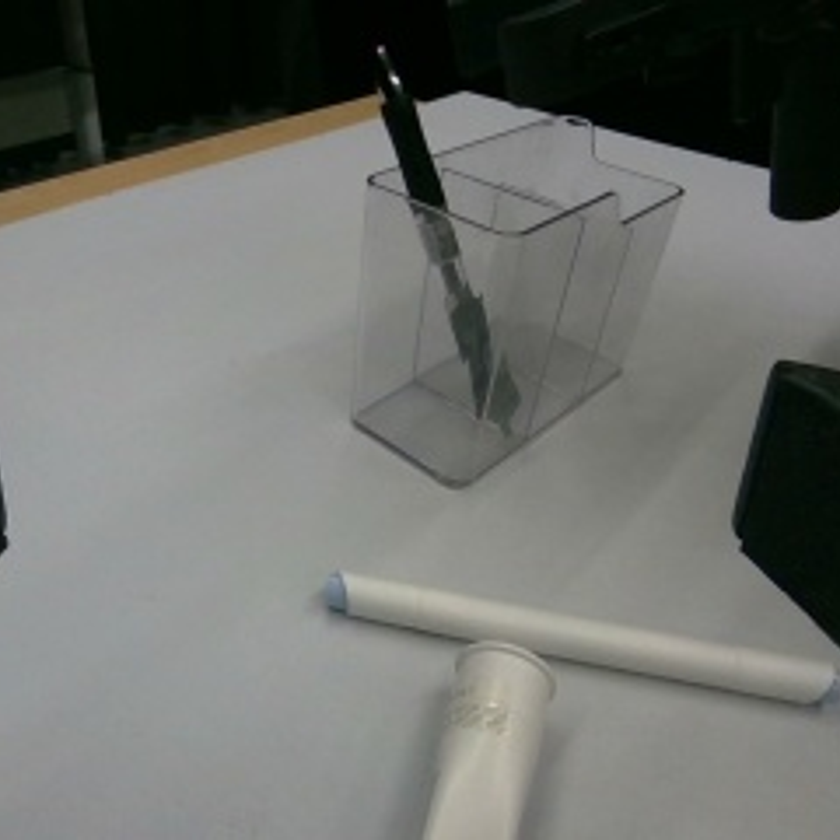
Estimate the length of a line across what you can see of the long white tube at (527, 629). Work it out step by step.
True size ≈ 14.8 cm
Opposite edges: (325, 591), (834, 687)
Size in the image = √((834 - 325)² + (687 - 591)²) = 518 px
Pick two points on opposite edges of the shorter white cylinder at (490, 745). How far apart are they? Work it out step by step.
True size ≈ 2.3 cm
Opposite edges: (442, 736), (538, 755)
Size in the image = √((538 - 442)² + (755 - 736)²) = 98 px
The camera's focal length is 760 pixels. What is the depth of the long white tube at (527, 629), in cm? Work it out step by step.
Distance = focal length × true size / size in the image = 760 × 14.8 / 518 = 21.7 cm
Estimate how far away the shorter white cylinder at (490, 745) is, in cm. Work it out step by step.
Distance = focal length × true size / size in the image = 760 × 2.3 / 98 = 17.8 cm
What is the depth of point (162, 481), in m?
0.285
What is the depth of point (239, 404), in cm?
32.4
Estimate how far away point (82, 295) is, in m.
0.393
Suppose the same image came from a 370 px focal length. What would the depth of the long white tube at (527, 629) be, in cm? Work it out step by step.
Distance = focal length × true size / size in the image = 370 × 14.8 / 518 = 10.6 cm
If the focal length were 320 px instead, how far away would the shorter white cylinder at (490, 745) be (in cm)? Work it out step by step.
Distance = focal length × true size / size in the image = 320 × 2.3 / 98 = 7.5 cm
